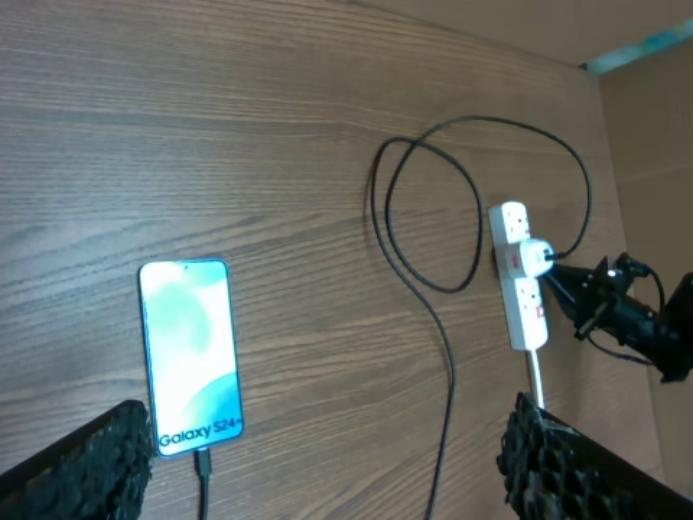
[INFO] the phone longest visible dimension: 158 mm
[INFO] the phone observed depth: 398 mm
[INFO] the phone breadth: 72 mm
